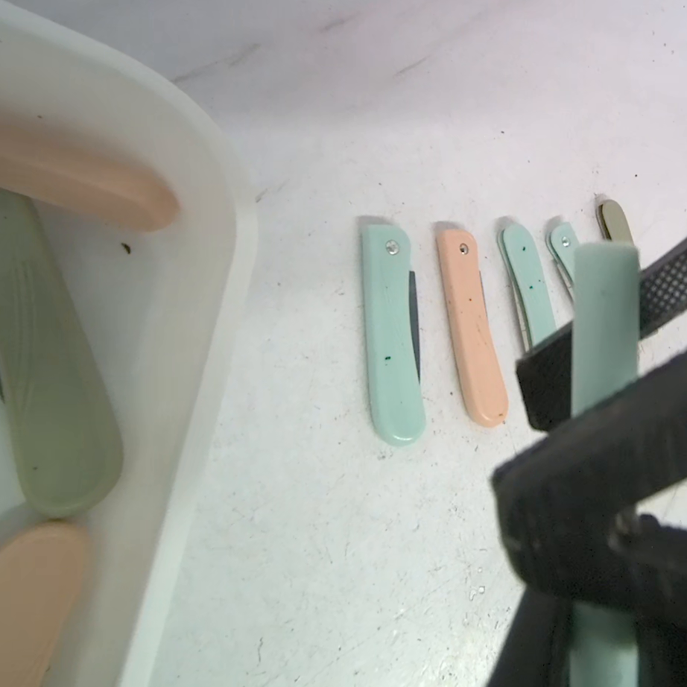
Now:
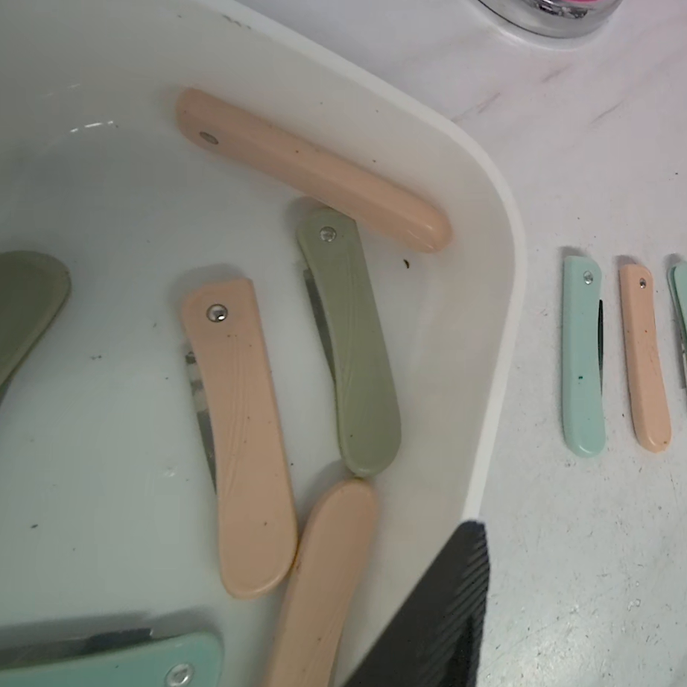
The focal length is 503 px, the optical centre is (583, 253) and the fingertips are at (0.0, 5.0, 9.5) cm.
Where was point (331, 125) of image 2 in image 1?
out of view
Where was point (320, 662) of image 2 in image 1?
out of view
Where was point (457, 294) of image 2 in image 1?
[189, 281]
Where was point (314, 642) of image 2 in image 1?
out of view
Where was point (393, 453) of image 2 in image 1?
[111, 479]
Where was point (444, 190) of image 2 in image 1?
[153, 151]
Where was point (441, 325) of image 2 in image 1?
[172, 320]
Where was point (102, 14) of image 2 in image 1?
out of view
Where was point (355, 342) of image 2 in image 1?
[34, 352]
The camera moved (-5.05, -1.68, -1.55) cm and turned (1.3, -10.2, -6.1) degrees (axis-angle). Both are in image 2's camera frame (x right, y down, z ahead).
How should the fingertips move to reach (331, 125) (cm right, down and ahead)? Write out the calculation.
Match in image 1: out of view, so can't triangulate
Estimated depth ≈ 17.8 cm
Right of the camera ≈ -8.9 cm
Down from the camera ≈ -4.2 cm
Offset = (right, down, depth) - fingertips = (-8.9, -4.2, 17.8) - (0.0, 5.0, 9.5) = (-8.9, -9.2, 8.3) cm
Between the fingers? no
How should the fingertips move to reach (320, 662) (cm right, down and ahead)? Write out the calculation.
Match in image 1: out of view, so can't triangulate
Estimated depth ≈ 16.5 cm
Right of the camera ≈ -8.7 cm
Down from the camera ≈ 12.6 cm
Offset = (right, down, depth) - fingertips = (-8.7, 12.6, 16.5) - (0.0, 5.0, 9.5) = (-8.7, 7.6, 7.0) cm
Between the fingers? no
